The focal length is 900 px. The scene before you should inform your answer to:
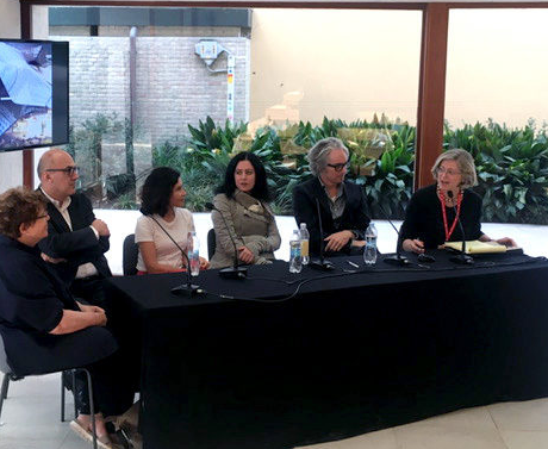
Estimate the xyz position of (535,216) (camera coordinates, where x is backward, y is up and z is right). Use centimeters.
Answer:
(-701, 6, 201)

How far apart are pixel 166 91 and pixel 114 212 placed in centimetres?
105

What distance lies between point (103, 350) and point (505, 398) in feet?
7.87

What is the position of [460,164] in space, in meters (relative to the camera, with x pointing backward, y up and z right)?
(-5.59, 0.37, 1.15)

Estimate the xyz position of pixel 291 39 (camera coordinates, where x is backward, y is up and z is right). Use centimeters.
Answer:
(-681, 139, 13)

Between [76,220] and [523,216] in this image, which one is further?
[523,216]

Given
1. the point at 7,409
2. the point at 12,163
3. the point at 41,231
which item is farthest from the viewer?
the point at 12,163

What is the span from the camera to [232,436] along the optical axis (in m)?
4.24

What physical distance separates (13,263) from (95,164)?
3399 millimetres

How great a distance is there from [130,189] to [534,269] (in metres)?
3.36

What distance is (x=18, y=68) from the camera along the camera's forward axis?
19.1 ft

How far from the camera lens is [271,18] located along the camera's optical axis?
22.2 ft

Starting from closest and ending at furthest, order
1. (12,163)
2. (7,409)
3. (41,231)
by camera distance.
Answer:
(41,231) → (7,409) → (12,163)

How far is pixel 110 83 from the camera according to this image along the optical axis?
6994 millimetres

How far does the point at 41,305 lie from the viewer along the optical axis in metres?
3.80

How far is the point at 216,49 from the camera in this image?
270 inches

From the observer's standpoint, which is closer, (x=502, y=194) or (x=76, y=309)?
(x=76, y=309)

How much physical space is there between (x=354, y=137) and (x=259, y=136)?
29.0 inches

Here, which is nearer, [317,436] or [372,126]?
[317,436]

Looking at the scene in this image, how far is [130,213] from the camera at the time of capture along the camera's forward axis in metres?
7.18

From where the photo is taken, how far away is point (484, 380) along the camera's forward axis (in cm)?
504

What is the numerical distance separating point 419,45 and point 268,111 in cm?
124

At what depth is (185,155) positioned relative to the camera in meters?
7.06
